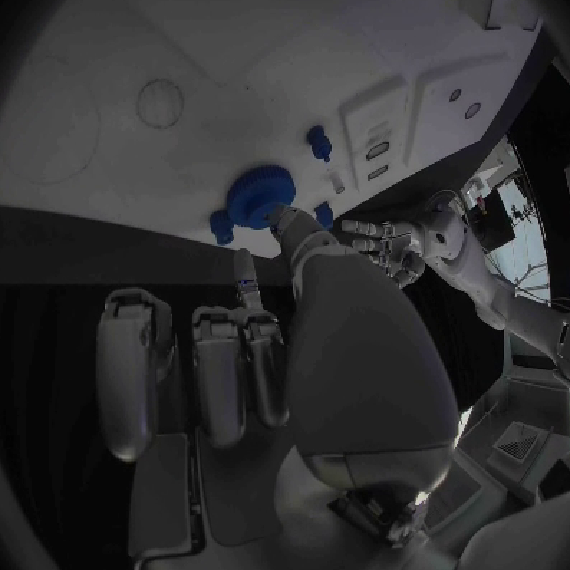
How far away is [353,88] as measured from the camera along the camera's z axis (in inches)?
3.80

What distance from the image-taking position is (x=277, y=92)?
0.09 metres

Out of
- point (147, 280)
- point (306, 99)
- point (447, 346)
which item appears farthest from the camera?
point (447, 346)

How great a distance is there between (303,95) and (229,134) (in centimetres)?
4.9

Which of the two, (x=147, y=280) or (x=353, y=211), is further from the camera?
(x=353, y=211)

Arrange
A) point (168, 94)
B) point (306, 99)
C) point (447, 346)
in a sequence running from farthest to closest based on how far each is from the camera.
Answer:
1. point (447, 346)
2. point (306, 99)
3. point (168, 94)

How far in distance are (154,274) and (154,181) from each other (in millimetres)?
144

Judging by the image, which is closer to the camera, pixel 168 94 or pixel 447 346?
pixel 168 94

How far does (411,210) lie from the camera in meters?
0.40

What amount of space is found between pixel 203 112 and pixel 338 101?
8.6 centimetres

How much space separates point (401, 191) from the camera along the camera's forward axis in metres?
0.28

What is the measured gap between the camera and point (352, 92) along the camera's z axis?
9.9 centimetres

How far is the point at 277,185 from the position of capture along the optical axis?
148mm

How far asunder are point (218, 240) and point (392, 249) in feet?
0.96

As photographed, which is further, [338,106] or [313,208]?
[313,208]

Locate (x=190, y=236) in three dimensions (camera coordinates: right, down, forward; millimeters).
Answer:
(-95, -39, 178)

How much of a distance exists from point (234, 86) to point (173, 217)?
0.10 meters

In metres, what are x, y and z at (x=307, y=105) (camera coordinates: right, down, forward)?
(0.014, -0.092, 0.102)

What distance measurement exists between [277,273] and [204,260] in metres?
0.24

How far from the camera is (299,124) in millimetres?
114

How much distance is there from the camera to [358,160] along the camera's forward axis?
15.8 cm

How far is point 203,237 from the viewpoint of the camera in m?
0.19

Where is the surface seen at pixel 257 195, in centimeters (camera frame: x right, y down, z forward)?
(-2.2, -5.7, 14.7)
